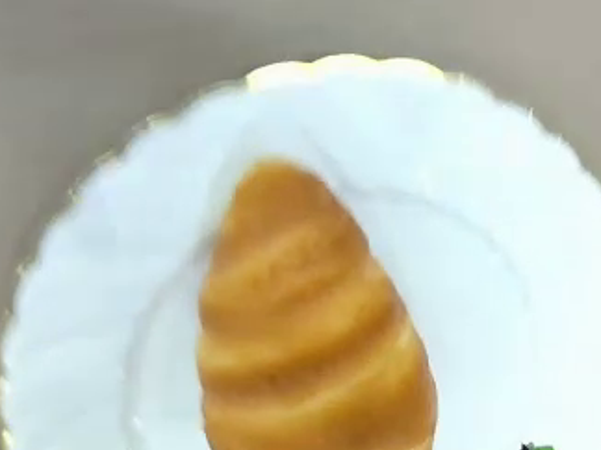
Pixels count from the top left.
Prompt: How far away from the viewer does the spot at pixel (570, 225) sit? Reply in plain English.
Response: From where the picture was taken, the spot at pixel (570, 225) is about 21.2 cm away.

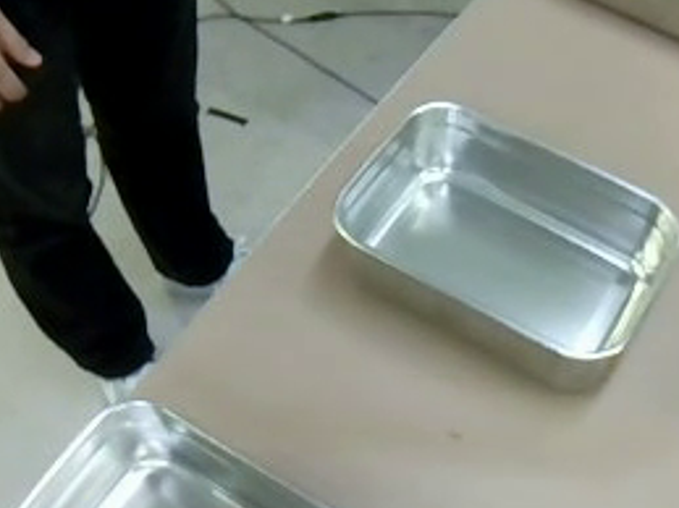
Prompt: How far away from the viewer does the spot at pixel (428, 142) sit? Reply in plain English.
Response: From where the picture was taken, the spot at pixel (428, 142) is about 59.4 cm away.

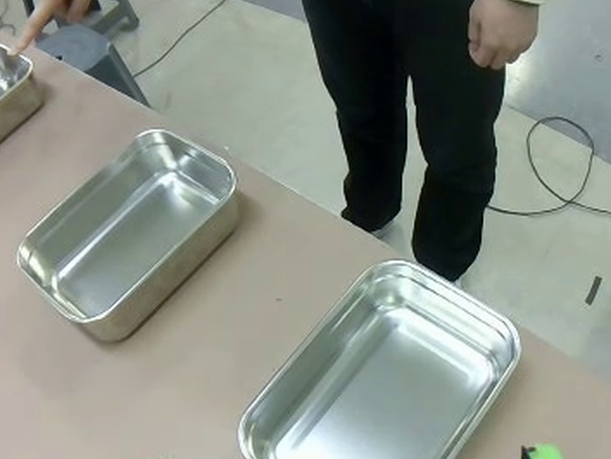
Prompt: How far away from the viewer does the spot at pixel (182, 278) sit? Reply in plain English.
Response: From where the picture was taken, the spot at pixel (182, 278) is about 52.0 cm away.

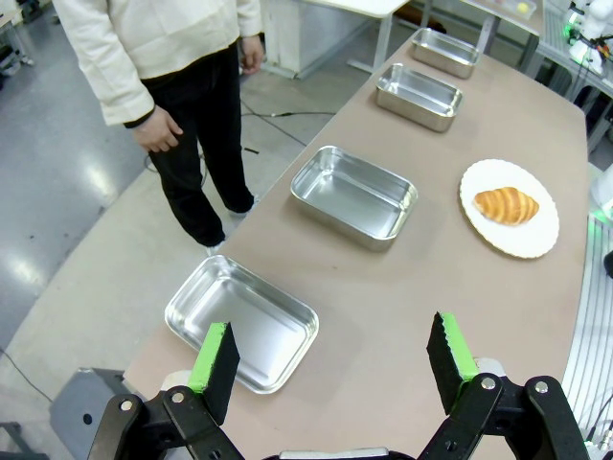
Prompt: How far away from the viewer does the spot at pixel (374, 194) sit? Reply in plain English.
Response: From where the picture was taken, the spot at pixel (374, 194) is about 59.2 cm away.

